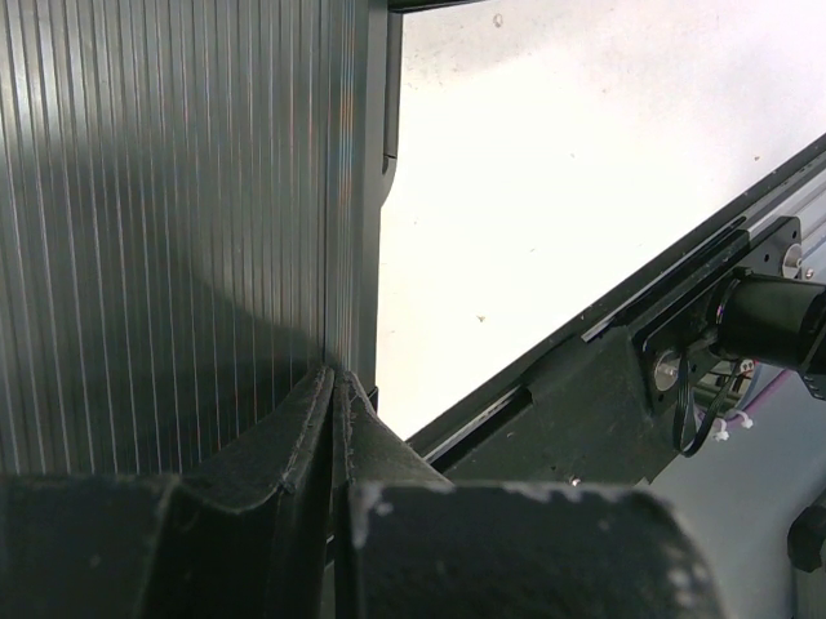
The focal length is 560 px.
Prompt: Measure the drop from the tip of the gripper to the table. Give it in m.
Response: The fingertips are 0.102 meters off the table.

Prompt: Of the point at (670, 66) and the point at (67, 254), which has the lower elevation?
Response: The one that's lower is the point at (670, 66).

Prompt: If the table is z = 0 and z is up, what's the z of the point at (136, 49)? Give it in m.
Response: The point at (136, 49) is 0.093 meters above the table.

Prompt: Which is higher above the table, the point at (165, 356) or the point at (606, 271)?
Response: Of the point at (165, 356) and the point at (606, 271), the point at (165, 356) is higher.

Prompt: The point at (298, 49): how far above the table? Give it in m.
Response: The point at (298, 49) is 0.093 meters above the table.

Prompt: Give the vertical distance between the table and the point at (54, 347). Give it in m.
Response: Relative to the table, the height of the point at (54, 347) is 0.094 meters.

